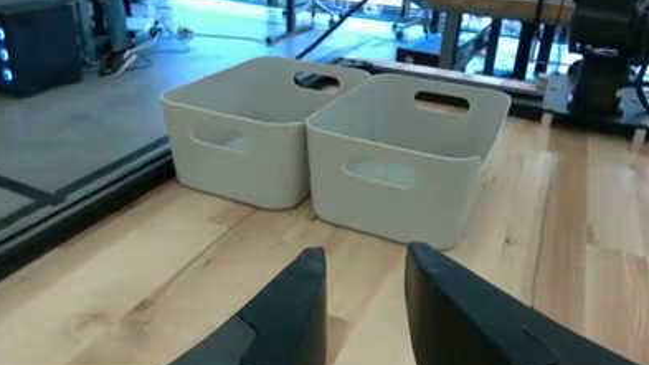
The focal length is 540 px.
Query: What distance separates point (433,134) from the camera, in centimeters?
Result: 56.4 centimeters
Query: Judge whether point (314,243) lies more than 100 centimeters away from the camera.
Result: No
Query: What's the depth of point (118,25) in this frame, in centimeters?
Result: 346.9 centimeters
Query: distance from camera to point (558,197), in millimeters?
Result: 505 millimeters
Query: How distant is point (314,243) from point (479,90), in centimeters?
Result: 24.0 centimeters
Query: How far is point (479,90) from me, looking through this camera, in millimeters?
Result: 528 millimeters
